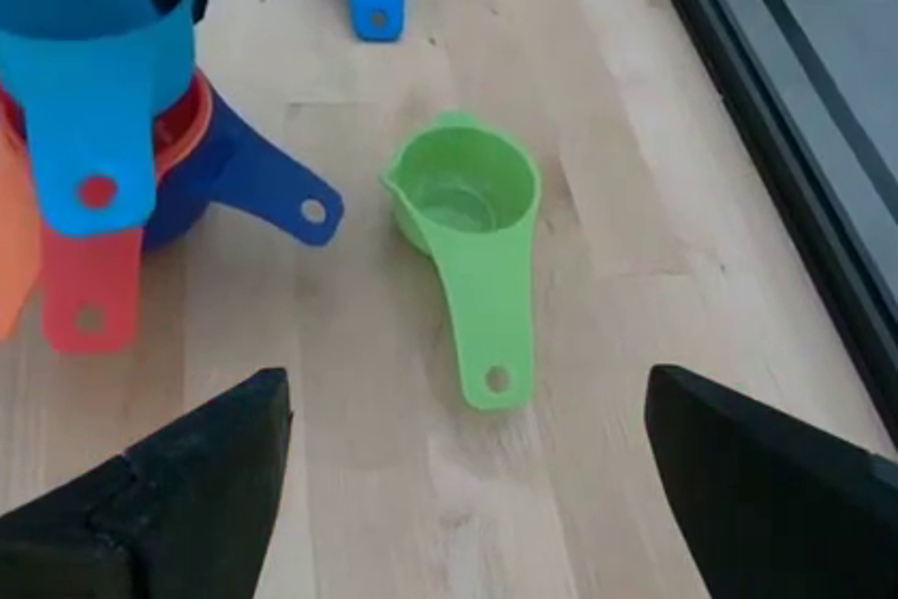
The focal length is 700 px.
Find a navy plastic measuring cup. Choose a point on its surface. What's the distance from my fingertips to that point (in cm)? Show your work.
Where the fingertips would meet: pixel (465, 395), depth: about 10.9 cm
Navy plastic measuring cup: pixel (240, 174), depth: about 27.0 cm
Forward = object depth - fingertip depth = 27.0 - 10.9 = 16.1 cm
Right of the fingertips: about -7.1 cm
Down from the fingertips: about -5.8 cm
Total distance = sqrt(forward^2 + right^2 + down^2) = sqrt(16.1^2 + (-7.1)^2 + (-5.8)^2) = 18.5 cm
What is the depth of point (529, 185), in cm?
30.9
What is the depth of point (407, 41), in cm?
39.7
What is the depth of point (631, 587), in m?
0.25
